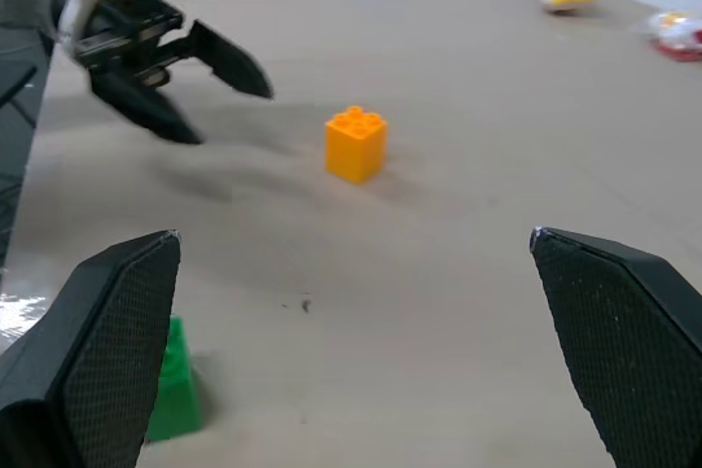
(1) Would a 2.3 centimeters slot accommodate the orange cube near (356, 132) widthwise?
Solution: No.
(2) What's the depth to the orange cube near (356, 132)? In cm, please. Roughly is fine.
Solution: About 33 centimeters.
